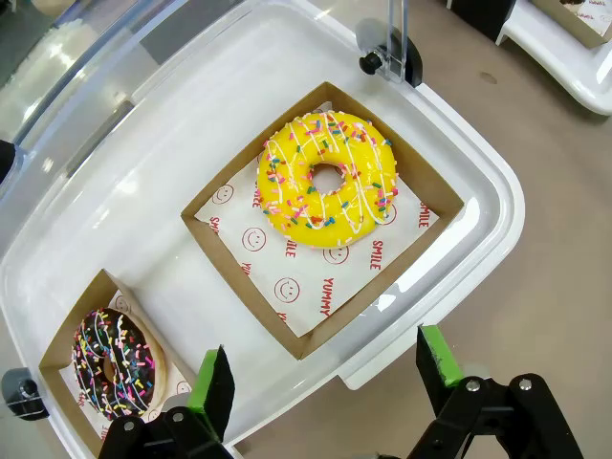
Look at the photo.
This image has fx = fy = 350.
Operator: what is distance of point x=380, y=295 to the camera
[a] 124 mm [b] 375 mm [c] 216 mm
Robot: c
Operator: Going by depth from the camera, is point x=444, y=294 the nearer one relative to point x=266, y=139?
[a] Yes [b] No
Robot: a
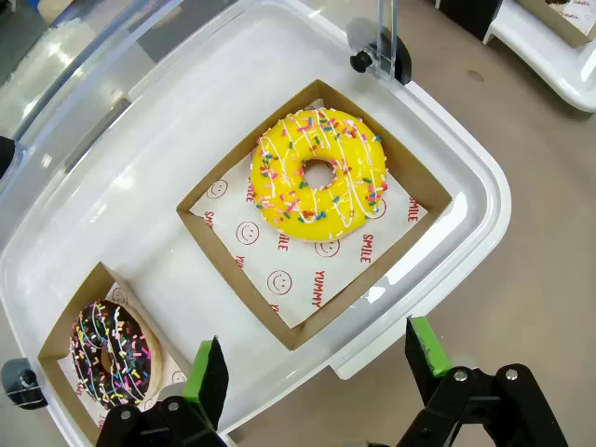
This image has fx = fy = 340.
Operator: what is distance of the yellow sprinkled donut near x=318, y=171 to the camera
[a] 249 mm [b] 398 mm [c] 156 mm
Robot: a
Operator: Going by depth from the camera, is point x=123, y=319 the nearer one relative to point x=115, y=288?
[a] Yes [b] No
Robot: a
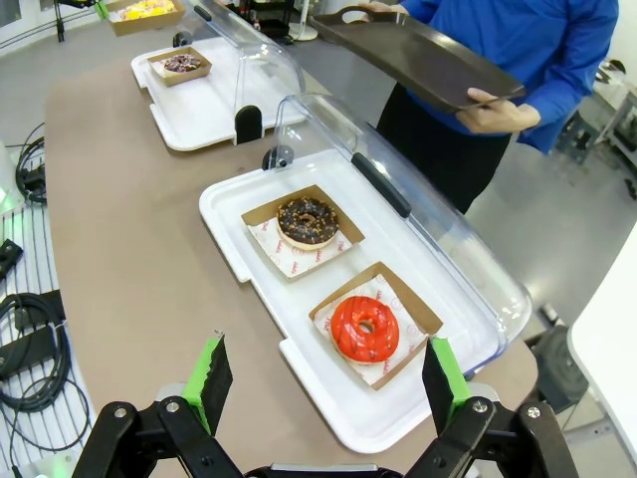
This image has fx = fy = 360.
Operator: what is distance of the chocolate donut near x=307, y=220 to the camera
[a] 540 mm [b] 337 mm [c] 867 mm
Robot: a
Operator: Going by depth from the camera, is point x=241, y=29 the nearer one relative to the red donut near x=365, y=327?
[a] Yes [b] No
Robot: b
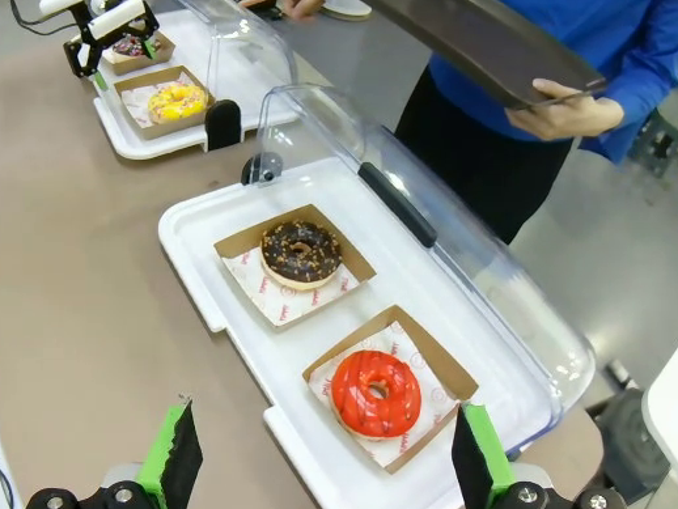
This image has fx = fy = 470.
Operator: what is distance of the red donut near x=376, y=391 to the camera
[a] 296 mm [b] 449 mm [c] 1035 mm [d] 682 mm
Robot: b
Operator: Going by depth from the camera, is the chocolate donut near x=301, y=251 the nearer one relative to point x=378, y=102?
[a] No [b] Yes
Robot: b
